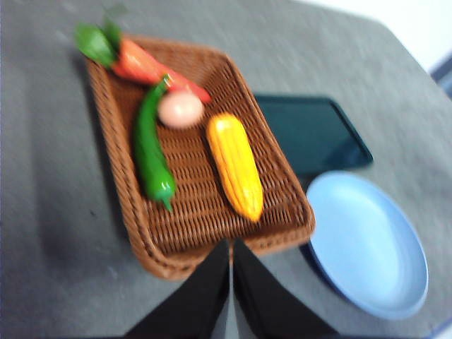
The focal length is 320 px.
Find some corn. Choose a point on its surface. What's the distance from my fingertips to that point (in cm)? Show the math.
Where the fingertips would meet: at (233, 247), depth: about 12.3 cm
Corn: at (227, 134), depth: about 37.5 cm
Ahead = object depth - fingertip depth = 37.5 - 12.3 = 25.2 cm
Right of the fingertips: about -0.6 cm
Down from the fingertips: about -7.1 cm
Straight-line distance = sqrt(ahead^2 + right^2 + down^2) = sqrt(25.2^2 + (-0.6)^2 + (-7.1)^2) = 26.2 cm
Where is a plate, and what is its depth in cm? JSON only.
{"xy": [366, 246], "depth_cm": 44.9}
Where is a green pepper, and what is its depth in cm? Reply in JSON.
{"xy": [157, 179], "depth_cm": 31.3}
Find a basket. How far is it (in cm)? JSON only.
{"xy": [170, 243], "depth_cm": 32.0}
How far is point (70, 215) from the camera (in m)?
0.307
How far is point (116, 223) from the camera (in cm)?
32.0
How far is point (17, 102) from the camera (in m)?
0.348
